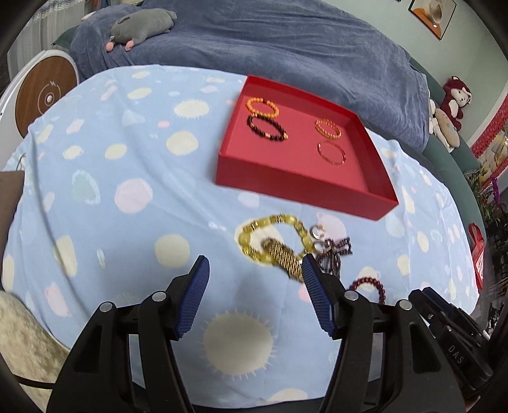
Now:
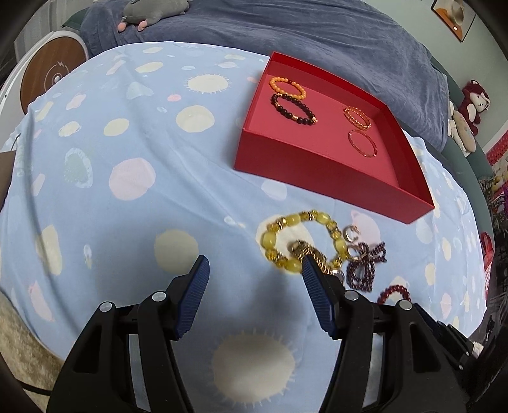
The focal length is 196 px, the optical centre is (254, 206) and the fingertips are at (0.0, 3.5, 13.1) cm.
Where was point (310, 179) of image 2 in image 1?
[280, 189]
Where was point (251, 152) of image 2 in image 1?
[229, 170]
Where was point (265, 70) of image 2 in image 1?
[242, 93]
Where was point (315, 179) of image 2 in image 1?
[285, 188]
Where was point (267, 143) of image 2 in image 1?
[242, 164]
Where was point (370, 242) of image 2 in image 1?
[336, 238]
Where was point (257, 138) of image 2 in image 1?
[234, 161]
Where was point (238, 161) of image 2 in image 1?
[218, 178]
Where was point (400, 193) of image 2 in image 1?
[365, 195]
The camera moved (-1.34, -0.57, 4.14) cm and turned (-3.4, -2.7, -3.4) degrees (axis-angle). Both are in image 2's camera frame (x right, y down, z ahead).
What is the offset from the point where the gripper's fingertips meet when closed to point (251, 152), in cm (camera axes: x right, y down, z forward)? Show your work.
Same point in image 1: (229, 170)
Lens distortion: too large to triangulate
Estimated depth ≈ 15.4 cm
Right of the camera ≈ -0.2 cm
Down from the camera ≈ -4.4 cm
Offset = (right, down, depth) - fingertips = (-0.2, -4.4, 15.4) - (0.0, 3.5, 13.1) = (-0.2, -7.9, 2.3) cm
Between the fingers? no
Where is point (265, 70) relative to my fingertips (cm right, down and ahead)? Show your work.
Same point in image 1: (242, 93)
Lens distortion: too large to triangulate
Estimated depth ≈ 20.0 cm
Right of the camera ≈ 1.4 cm
Down from the camera ≈ -16.9 cm
Offset = (right, down, depth) - fingertips = (1.4, -16.9, 20.0) - (0.0, 3.5, 13.1) = (1.4, -20.4, 6.9) cm
Between the fingers? no
